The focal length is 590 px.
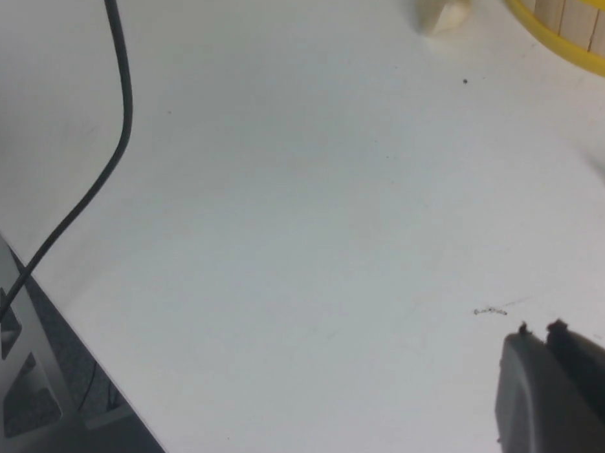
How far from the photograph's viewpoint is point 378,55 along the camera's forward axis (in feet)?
1.243

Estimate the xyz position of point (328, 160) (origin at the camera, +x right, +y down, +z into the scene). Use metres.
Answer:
(0.016, -0.041, 0.366)

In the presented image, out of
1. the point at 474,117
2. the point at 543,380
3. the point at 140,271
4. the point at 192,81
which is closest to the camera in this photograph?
the point at 543,380

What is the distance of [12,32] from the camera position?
1.618 ft

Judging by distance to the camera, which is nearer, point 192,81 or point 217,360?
point 217,360

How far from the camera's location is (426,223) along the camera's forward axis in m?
0.334

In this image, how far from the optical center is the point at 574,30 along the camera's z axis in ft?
1.030

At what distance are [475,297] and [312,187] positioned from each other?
4.64 inches

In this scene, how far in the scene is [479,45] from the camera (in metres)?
0.359

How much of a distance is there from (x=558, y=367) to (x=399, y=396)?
8.92 inches

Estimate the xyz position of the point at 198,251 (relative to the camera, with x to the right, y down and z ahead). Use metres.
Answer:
(-0.066, 0.016, 0.375)

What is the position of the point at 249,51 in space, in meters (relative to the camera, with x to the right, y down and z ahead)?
(-0.037, -0.122, 0.411)

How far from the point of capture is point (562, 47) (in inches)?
13.09

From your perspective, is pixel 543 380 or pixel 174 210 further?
pixel 174 210

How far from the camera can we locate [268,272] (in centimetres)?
35.5

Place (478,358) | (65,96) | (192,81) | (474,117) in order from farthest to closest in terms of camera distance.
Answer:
1. (65,96)
2. (192,81)
3. (474,117)
4. (478,358)

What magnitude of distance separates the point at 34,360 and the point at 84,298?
0.680 feet

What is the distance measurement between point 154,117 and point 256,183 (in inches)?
3.90

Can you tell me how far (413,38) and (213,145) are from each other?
0.147 meters

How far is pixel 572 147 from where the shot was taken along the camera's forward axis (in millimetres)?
323

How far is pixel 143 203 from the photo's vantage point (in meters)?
0.399

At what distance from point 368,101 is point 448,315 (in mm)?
144
